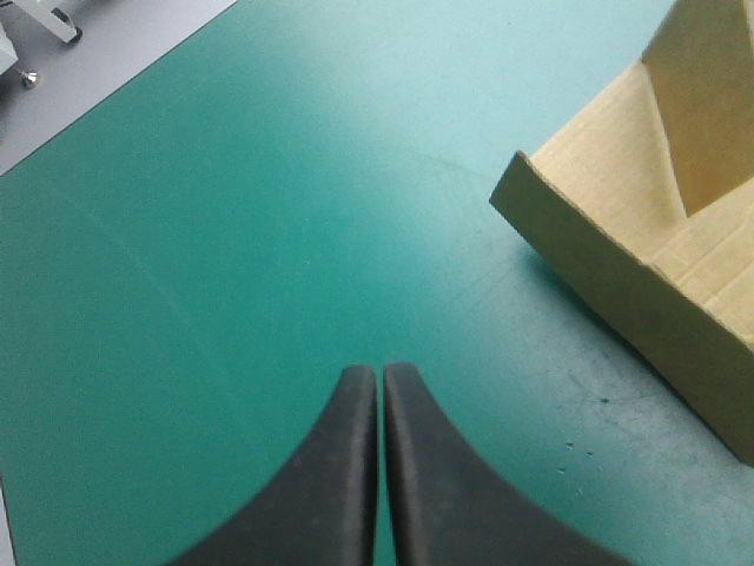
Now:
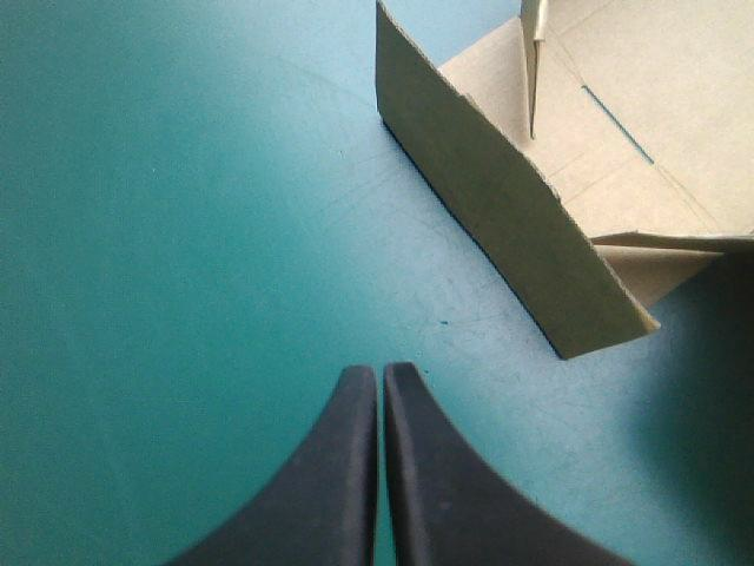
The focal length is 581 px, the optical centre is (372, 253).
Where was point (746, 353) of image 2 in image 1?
out of view
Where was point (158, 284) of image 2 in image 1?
[313, 368]
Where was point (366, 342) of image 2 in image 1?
[519, 424]
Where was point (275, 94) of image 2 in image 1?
[411, 184]
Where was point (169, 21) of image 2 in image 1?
[313, 129]
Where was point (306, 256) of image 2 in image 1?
[451, 336]
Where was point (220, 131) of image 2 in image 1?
[363, 222]
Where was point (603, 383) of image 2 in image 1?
out of view
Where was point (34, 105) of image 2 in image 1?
[204, 211]
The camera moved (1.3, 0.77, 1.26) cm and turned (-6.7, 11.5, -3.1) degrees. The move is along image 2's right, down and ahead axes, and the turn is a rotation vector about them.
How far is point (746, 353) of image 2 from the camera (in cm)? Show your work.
In image 1: out of view, so can't triangulate
Estimated depth ≈ 29.8 cm
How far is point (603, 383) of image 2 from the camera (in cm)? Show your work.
In image 1: out of view, so can't triangulate
Estimated depth ≈ 30.3 cm
